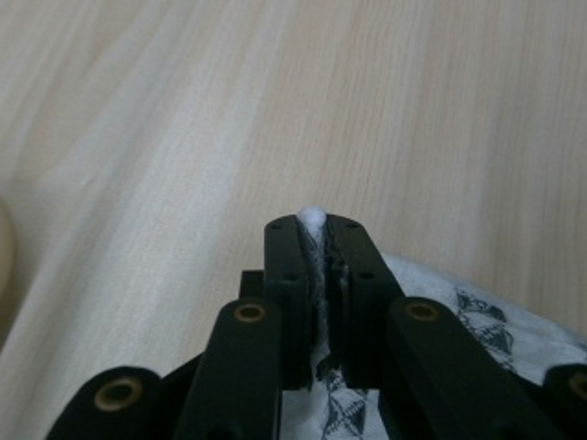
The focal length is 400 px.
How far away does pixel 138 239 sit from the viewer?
0.382ft

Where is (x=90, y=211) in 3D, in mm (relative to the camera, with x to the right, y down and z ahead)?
(-61, -3, 117)

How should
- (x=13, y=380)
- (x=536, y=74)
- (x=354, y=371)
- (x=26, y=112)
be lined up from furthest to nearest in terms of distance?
1. (x=536, y=74)
2. (x=26, y=112)
3. (x=13, y=380)
4. (x=354, y=371)

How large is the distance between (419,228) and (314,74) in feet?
0.211

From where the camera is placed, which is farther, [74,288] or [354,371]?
[74,288]

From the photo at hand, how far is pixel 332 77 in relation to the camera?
0.141 m

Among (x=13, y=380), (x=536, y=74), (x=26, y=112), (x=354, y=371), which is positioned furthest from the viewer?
(x=536, y=74)

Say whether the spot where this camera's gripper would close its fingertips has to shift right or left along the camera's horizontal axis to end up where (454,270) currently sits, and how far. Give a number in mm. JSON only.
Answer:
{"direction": "right", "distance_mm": 44}

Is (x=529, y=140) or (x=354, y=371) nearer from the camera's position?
(x=354, y=371)

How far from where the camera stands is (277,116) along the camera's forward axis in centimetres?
13.4

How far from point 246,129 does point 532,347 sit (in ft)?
0.338

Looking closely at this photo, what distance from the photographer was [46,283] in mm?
110

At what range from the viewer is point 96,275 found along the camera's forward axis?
11.2cm

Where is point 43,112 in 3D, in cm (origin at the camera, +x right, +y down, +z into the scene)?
(-8.2, -3.5, 12.5)

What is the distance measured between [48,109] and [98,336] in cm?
7.6

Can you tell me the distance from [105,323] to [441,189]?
0.365 ft

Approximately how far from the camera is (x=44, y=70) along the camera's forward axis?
0.425 ft

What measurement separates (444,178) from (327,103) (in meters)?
0.047

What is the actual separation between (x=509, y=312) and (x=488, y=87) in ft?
0.278

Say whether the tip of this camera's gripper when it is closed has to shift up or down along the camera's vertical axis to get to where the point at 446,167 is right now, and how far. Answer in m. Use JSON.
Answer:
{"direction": "up", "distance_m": 0.024}

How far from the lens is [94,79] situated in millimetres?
130

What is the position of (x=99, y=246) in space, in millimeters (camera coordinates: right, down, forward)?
(-57, 8, 115)

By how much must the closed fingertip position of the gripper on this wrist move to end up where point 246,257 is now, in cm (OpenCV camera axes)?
(-2.0, 0.5, 0.6)

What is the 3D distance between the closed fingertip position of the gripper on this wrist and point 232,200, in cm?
3.0

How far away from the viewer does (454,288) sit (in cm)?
11.2

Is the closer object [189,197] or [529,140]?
[189,197]

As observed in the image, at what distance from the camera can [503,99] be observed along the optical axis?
147mm
